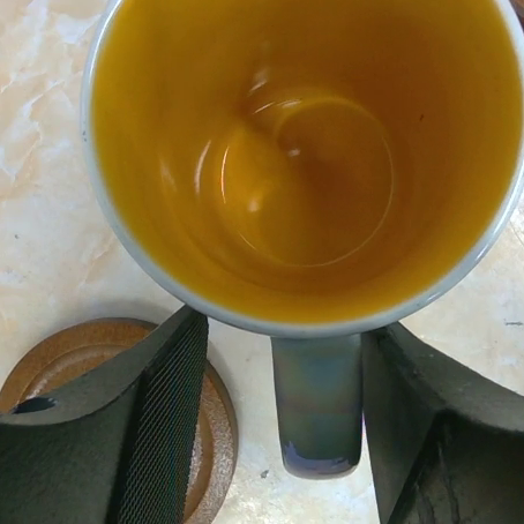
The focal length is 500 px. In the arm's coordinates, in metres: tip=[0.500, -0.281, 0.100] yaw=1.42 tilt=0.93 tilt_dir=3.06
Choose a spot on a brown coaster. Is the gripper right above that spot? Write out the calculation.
Brown coaster: at (83, 345)
Spot straight below the gripper: (280, 311)
Gap right in the image ≈ -0.092 m
Gap up in the image ≈ -0.020 m
Image right, in the arm's axes = (cos(yaw), sin(yaw)) = (cos(1.42), sin(1.42)) = (0.150, 0.989)
Image up, in the arm's axes = (-sin(yaw), cos(yaw)) = (-0.989, 0.150)
Move = gap right × image right + gap up × image up = -0.092 × (0.150, 0.989) + (-0.020) × (-0.989, 0.150) = (0.006, -0.094) m
New position = tip + move = (0.500, -0.281) + (0.006, -0.094) = (0.506, -0.375) m
Distance to move = √(0.006² + (-0.094)²) = 0.094 m
Lined up (within 0.02 m)? 0.094 ≥ 0.02, so no
